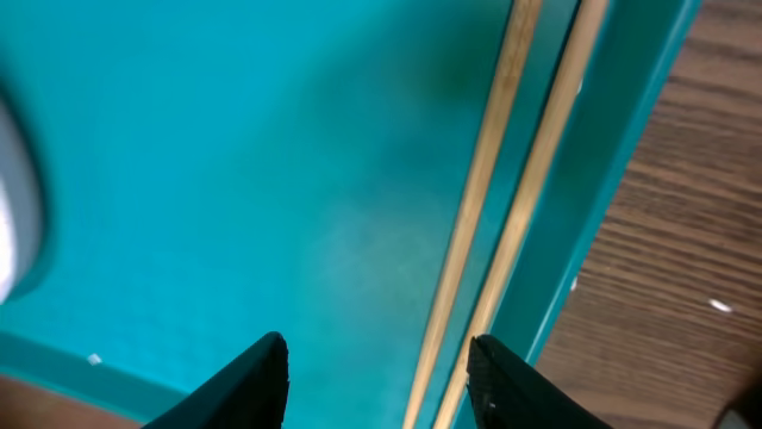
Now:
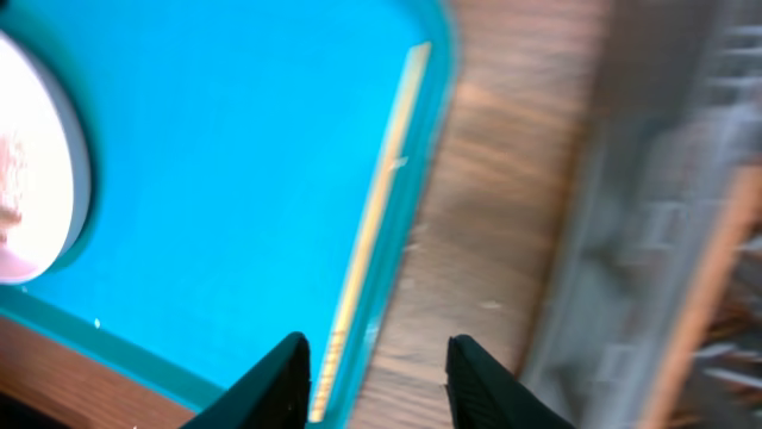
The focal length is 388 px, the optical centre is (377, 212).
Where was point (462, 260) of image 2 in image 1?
[673, 240]
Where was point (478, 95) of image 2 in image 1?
out of view
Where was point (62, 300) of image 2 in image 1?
[37, 335]
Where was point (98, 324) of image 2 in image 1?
[96, 360]
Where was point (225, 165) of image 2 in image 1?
[242, 120]
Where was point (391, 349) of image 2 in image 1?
hidden
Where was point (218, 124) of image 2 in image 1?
[220, 49]
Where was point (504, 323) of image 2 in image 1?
[736, 331]
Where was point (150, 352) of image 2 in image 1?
[172, 391]
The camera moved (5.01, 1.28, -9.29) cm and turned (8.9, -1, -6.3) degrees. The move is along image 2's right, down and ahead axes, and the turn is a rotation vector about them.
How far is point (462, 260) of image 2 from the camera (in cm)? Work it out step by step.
Same point in image 1: (673, 240)
Lens distortion: small
Corrected for the turn = (673, 240) rotated by (-8.9, 1, 6.3) degrees = (685, 337)
Shift in x = 685 − 462 = 223 px
Pixels from centre = 685 − 377 = 308 px
Depth = (focal length × move right − pixels from centre × move ahead) / shift = (388 × 5.01 − 308 × (-9.29)) / 223 = (1943.88 − (-2861.32)) / 223 = 4805.2 / 223 = 21.5 cm
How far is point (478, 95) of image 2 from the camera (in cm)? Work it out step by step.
Same point in image 1: out of view, so can't triangulate
Depth by eye ≈ 19.3 cm
